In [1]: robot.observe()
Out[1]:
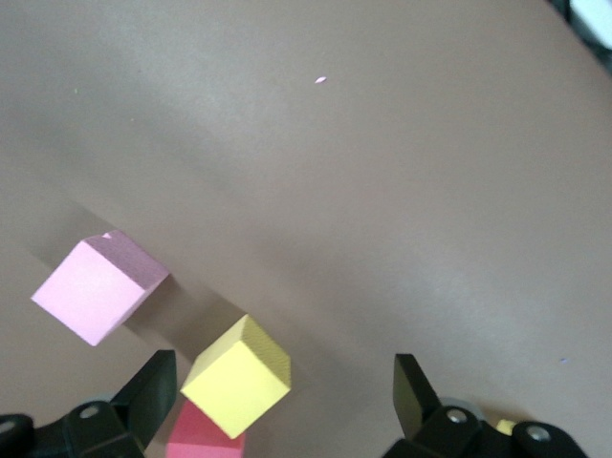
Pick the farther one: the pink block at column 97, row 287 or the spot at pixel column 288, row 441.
The spot at pixel column 288, row 441 is more distant.

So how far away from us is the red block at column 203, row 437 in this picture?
Depth: 0.310 metres.

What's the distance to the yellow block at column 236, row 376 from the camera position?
The camera is 0.293 metres from the yellow block at column 236, row 376.

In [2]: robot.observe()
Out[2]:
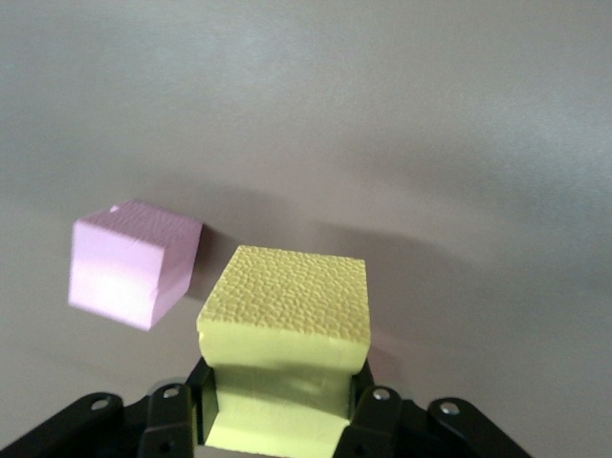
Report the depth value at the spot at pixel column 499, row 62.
Estimated at 0.220 metres.

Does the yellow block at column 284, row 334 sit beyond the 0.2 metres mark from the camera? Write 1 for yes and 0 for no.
0

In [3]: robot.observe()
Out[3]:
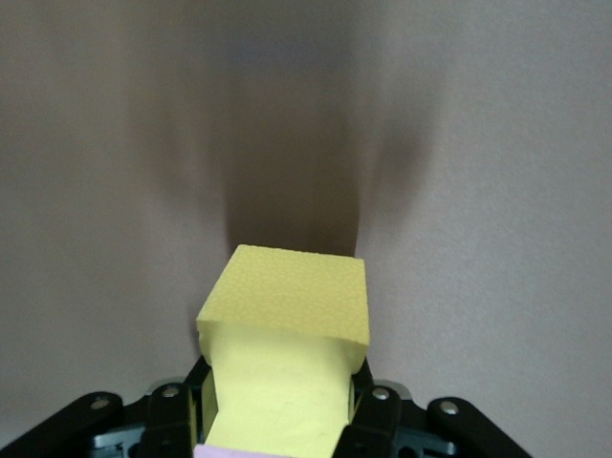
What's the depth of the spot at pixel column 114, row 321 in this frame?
Estimated at 0.246 metres.

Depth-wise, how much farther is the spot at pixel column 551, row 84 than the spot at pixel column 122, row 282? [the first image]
The spot at pixel column 551, row 84 is farther by 0.049 metres.

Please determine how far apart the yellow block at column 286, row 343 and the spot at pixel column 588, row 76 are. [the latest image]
Just about 0.153 metres.

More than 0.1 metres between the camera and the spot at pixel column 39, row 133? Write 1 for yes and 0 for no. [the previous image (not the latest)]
1

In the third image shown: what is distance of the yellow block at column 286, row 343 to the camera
I'd say 0.121 metres.

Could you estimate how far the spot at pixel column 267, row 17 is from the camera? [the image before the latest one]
The spot at pixel column 267, row 17 sits about 0.229 metres away.

